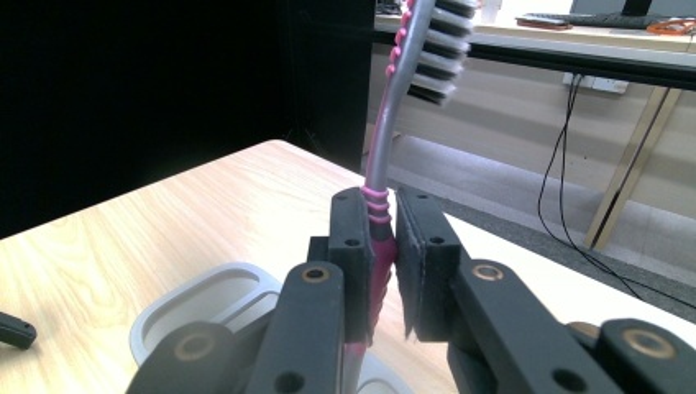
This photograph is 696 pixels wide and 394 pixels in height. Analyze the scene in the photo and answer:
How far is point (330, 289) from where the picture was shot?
0.066 m

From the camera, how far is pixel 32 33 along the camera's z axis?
2.293 feet

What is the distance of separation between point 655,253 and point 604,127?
541 mm

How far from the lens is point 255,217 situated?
46.1 cm

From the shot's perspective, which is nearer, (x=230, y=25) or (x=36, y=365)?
(x=36, y=365)

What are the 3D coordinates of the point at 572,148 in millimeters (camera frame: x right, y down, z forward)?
(783, -167, 1235)

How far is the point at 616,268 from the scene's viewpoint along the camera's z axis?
1.302 m

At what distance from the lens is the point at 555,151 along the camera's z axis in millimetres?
1279

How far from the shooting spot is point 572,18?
49.86 inches

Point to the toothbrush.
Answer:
(386, 155)

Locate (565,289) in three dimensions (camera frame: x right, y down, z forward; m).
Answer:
(0.214, 0.092, 0.347)

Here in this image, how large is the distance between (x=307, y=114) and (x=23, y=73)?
0.849m

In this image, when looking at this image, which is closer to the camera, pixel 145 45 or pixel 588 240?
pixel 145 45

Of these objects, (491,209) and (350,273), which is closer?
(350,273)

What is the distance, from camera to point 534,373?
0.047 metres

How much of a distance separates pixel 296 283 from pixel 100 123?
980 mm

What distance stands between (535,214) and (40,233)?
1580mm

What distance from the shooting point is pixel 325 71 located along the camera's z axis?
1305mm
